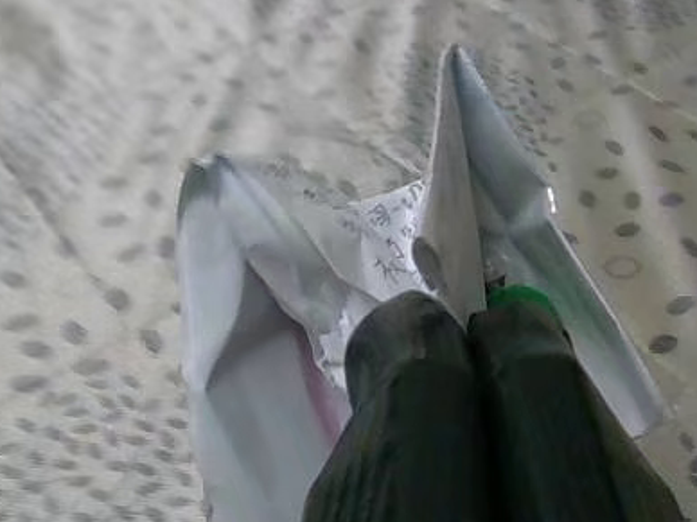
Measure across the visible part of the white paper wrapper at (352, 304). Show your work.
Actual size ≈ 6.6 cm
Edges: (184, 360), (560, 236)
Size in the image = √((560 − 184)² + (360 − 236)²) = 396 px
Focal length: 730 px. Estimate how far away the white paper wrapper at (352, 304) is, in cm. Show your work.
Depth = focal length × actual size / size in the image = 730 × 6.6 / 396 = 12.2 cm
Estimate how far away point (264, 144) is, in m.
0.247
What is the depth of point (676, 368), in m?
0.192
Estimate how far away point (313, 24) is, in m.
0.296
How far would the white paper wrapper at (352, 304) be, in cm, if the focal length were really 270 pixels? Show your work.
Depth = focal length × actual size / size in the image = 270 × 6.6 / 396 = 4.5 cm
